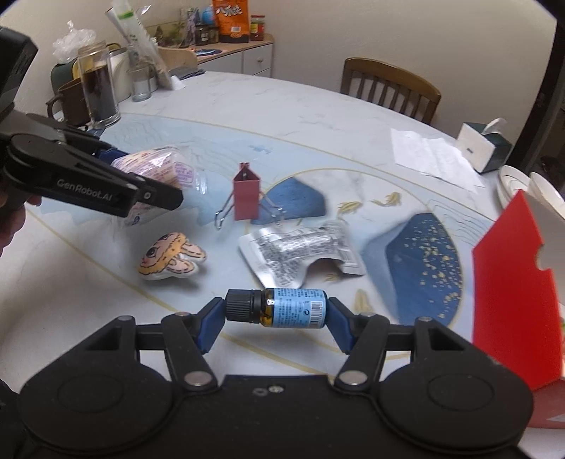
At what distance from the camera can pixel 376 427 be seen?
4.1 cm

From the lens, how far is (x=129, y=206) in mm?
131

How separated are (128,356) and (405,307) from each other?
224 millimetres

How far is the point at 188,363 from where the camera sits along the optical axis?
61mm

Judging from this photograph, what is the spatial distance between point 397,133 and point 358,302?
1.235 ft

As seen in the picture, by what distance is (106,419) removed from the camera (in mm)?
36

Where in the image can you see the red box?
(511, 300)

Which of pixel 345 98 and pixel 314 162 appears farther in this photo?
pixel 345 98

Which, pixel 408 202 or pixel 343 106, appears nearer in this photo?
pixel 408 202

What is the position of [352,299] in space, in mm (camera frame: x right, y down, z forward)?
(66, 51, 218)

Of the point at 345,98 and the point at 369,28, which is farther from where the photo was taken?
the point at 369,28

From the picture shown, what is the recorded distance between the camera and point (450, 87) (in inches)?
32.65

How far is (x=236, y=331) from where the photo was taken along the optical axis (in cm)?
19.3

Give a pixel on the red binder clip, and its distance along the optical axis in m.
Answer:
(247, 197), 0.245 m

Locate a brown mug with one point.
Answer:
(69, 102)

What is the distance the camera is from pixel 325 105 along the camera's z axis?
1.605 feet

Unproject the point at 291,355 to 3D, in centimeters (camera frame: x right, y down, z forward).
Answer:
(1.1, 8.5, 18.4)

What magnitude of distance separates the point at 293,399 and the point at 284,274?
6.61 inches

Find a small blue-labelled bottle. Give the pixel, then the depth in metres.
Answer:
[282,307], 0.131 metres

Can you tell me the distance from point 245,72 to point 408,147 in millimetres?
801

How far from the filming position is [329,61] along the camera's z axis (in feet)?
3.244
